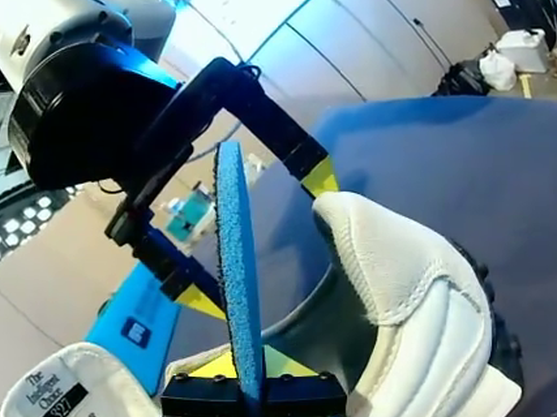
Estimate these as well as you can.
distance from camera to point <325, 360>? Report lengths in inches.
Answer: about 7 in
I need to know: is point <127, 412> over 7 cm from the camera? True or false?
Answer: true
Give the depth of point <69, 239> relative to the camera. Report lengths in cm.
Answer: about 205 cm
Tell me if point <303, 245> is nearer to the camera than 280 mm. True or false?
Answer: false
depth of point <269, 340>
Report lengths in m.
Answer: about 0.25 m
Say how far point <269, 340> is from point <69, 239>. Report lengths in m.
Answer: about 2.65 m
